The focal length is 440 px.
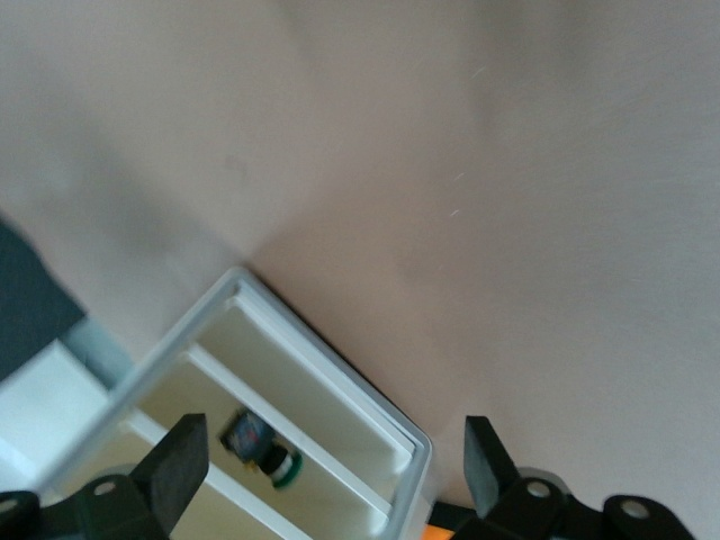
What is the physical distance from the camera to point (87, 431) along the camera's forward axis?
298 millimetres

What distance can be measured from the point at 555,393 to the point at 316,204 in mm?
233

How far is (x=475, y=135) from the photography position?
23.5cm

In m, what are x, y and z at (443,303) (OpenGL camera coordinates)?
(0.060, -0.021, -0.328)

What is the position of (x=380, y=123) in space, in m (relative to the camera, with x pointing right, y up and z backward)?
(0.010, 0.089, -0.256)

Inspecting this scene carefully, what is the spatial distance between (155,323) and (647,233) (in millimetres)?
596

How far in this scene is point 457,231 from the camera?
0.281 m

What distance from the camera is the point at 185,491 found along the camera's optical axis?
0.436 ft

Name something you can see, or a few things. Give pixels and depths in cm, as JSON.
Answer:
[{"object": "green-capped button", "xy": [260, 446], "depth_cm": 40.2}]

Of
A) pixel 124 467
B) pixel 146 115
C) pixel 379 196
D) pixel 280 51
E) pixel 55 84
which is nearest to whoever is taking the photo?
pixel 280 51

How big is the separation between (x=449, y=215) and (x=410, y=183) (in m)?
0.032

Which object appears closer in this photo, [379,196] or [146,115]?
[379,196]

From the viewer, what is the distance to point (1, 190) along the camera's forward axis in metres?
0.563

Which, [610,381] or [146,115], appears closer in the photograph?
[610,381]

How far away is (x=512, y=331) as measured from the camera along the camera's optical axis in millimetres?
314

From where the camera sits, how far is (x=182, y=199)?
396mm

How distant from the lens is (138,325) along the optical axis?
651 millimetres

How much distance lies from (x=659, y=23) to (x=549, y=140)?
0.202 ft
